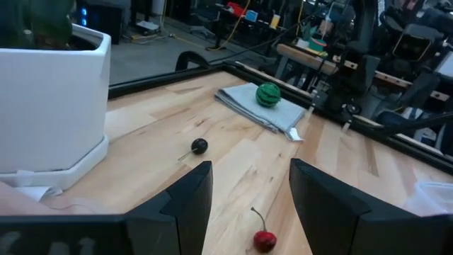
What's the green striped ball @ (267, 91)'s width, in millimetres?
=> 59 millimetres.
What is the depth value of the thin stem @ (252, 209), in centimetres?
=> 28.2 centimetres.
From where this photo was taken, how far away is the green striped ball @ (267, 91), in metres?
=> 0.550 metres.
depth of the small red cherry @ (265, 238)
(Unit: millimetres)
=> 239 millimetres.
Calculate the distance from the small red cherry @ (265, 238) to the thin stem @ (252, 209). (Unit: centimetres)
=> 4.7 centimetres.
